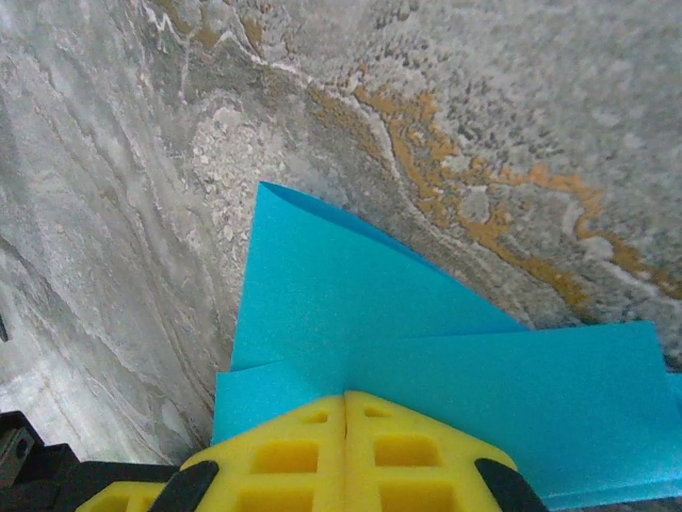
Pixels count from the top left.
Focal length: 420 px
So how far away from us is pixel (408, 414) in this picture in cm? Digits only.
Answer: 7.8
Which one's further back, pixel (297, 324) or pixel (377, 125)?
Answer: pixel (297, 324)
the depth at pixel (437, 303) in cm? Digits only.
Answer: 7.3
